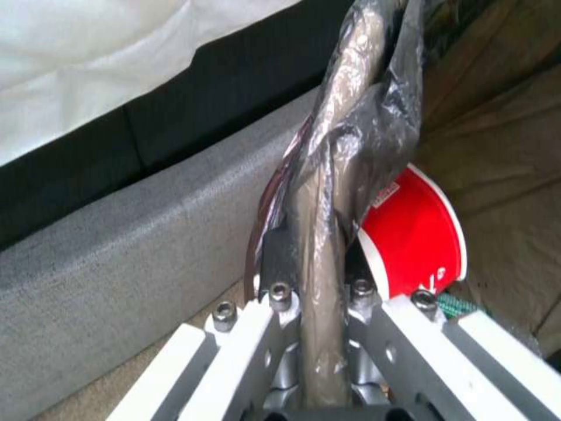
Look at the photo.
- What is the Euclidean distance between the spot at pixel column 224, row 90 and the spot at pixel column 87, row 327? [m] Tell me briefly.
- 0.237 m or so.
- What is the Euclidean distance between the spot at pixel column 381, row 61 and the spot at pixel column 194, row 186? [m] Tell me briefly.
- 0.225 m or so.
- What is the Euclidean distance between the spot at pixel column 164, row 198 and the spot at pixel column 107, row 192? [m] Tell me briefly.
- 0.054 m or so.
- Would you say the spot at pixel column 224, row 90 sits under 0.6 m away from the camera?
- Yes
